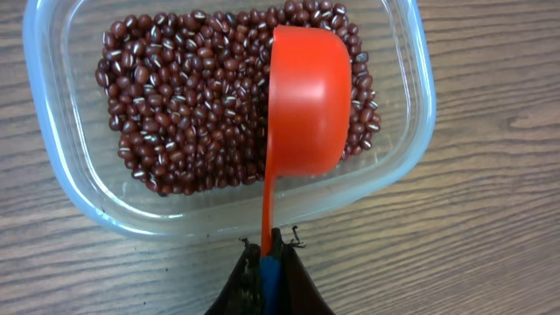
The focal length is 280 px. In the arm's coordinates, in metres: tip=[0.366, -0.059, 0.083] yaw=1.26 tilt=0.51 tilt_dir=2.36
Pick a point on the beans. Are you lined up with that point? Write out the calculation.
Beans: at (183, 114)
Going straight down, the gripper lands at: (243, 214)
Offset right in the image ≈ -0.035 m
Offset up in the image ≈ 0.056 m
Image right, in the arm's axes = (cos(yaw), sin(yaw)) = (cos(1.26), sin(1.26)) = (0.306, 0.952)
Image up, in the arm's axes = (-sin(yaw), cos(yaw)) = (-0.952, 0.306)
Move = offset right × image right + offset up × image up = -0.035 × (0.306, 0.952) + 0.056 × (-0.952, 0.306) = (-0.064, -0.016) m
Target = tip + move = (0.366, -0.059) + (-0.064, -0.016) = (0.302, -0.075) m
Length of the move = √((-0.064)² + (-0.016)²) = 0.066 m
Lined up (within 0.02 m)? 0.066 ≥ 0.02, so no
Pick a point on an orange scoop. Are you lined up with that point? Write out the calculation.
Orange scoop: at (305, 96)
Going straight down, the gripper lands at: (243, 214)
Offset right in the image ≈ 0.011 m
Offset up in the image ≈ 0.056 m
Image right, in the arm's axes = (cos(yaw), sin(yaw)) = (cos(1.26), sin(1.26)) = (0.306, 0.952)
Image up, in the arm's axes = (-sin(yaw), cos(yaw)) = (-0.952, 0.306)
Move = offset right × image right + offset up × image up = 0.011 × (0.306, 0.952) + 0.056 × (-0.952, 0.306) = (-0.050, 0.028) m
Target = tip + move = (0.366, -0.059) + (-0.050, 0.028) = (0.316, -0.031) m
Length of the move = √((-0.050)² + 0.028²) = 0.057 m
Lined up (within 0.02 m)? 0.057 ≥ 0.02, so no
